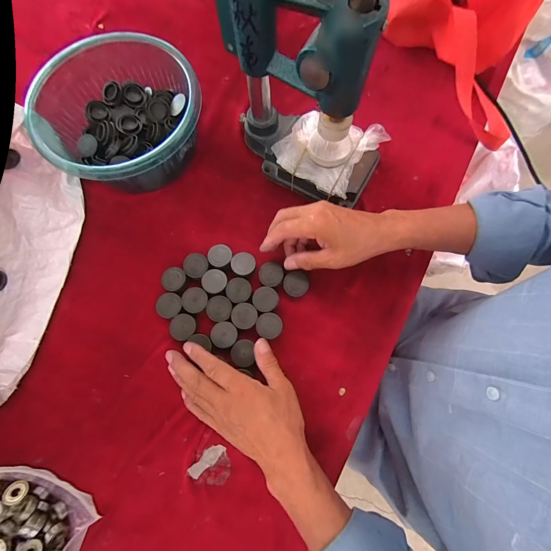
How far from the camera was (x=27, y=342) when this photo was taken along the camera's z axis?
13.72 inches

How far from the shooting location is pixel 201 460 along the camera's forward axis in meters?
0.328

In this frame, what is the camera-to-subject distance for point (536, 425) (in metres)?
0.200

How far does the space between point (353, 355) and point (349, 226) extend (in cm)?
16.4

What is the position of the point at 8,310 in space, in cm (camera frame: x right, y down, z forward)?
(-34.7, 4.6, 36.3)

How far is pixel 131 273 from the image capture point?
1.261 ft

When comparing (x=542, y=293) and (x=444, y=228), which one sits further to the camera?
(x=444, y=228)

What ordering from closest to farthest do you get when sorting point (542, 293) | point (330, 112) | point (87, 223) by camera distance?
point (542, 293), point (330, 112), point (87, 223)

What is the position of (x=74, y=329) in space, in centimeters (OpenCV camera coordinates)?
(-26.8, 7.3, 37.2)

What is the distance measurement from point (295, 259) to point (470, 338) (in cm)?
20.0

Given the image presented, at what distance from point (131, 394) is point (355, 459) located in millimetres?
344

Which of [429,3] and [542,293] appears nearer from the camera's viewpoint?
[542,293]

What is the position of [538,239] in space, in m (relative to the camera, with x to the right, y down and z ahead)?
(0.280, -0.038, 0.297)

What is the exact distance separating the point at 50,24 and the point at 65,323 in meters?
0.542

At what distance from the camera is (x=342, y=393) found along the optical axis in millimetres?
344

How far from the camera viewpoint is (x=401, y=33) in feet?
1.487

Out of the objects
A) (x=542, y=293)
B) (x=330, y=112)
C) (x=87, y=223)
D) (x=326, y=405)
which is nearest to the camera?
(x=542, y=293)

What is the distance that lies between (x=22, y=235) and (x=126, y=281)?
0.166 metres

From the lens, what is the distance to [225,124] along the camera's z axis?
436mm

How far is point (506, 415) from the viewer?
0.735 ft

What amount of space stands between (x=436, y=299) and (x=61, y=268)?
1.895 feet

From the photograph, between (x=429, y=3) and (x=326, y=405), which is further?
(x=429, y=3)

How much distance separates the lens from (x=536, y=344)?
0.219 metres
